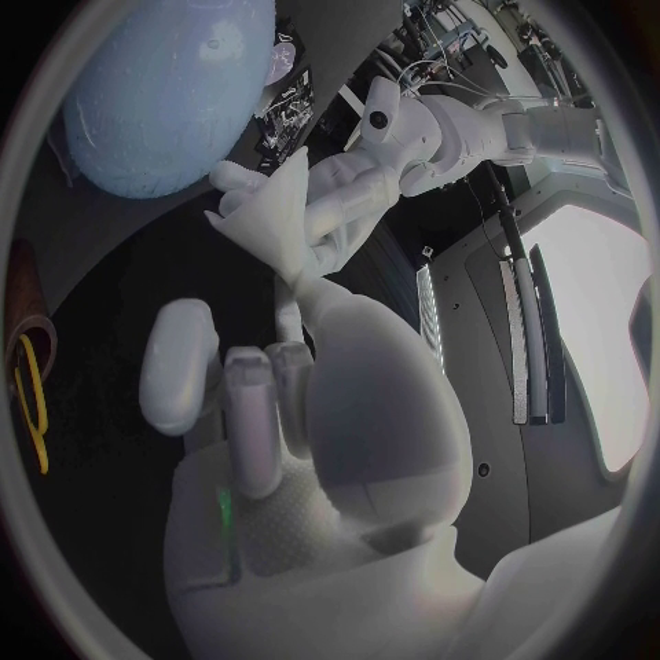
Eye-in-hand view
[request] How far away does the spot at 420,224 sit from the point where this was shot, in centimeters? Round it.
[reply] Roughly 252 cm.
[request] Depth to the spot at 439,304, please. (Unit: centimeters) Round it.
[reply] Somewhere near 220 cm.
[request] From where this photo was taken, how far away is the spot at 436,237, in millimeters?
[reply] That's 2535 mm.
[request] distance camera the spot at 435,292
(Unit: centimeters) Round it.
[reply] Looks like 239 cm.
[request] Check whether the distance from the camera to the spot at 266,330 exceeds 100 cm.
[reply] No
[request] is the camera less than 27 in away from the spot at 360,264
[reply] No
